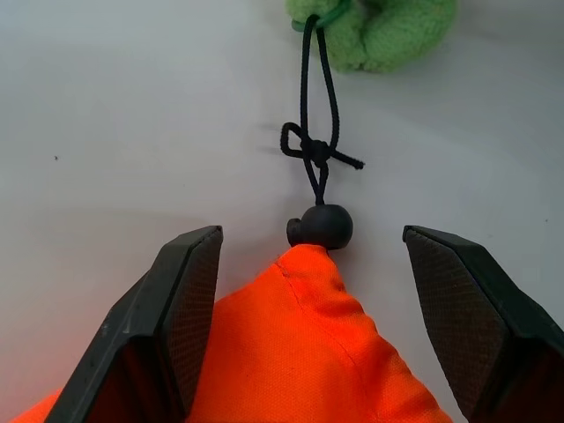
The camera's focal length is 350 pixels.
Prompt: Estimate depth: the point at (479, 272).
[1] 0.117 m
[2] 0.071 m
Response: [2] 0.071 m

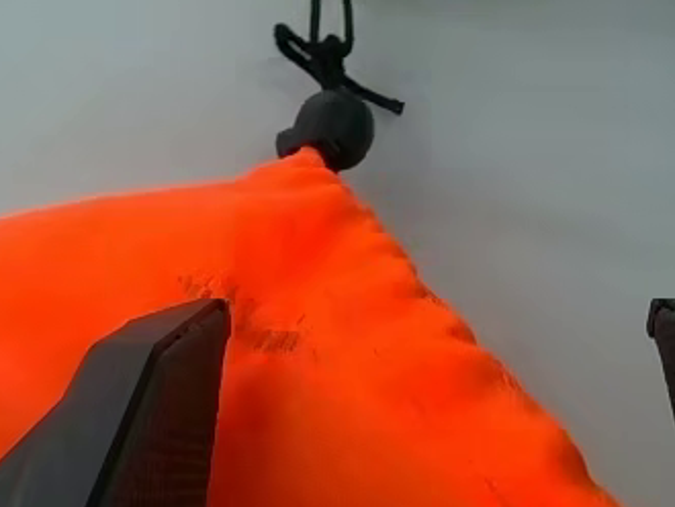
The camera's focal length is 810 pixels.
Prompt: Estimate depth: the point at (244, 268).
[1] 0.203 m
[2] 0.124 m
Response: [2] 0.124 m

